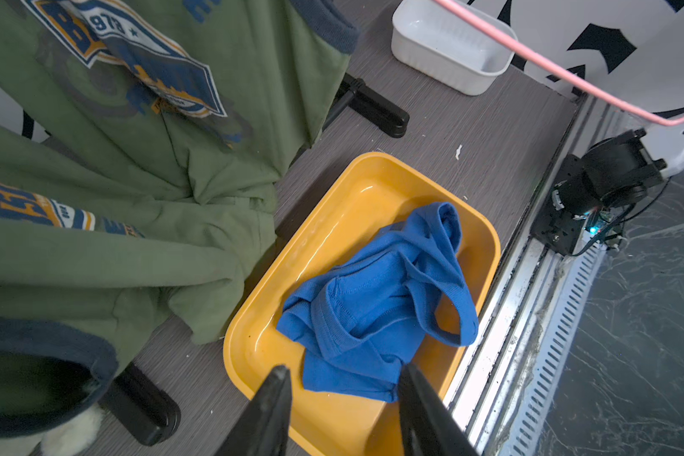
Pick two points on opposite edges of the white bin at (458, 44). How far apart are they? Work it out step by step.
Actual size ≈ 24.0 cm
Opposite edges: (393, 16), (493, 80)
Size in pixels = √((493 − 393)² + (80 − 16)²) = 119 px
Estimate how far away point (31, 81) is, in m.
0.25
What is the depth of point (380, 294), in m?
0.38
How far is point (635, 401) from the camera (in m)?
0.41
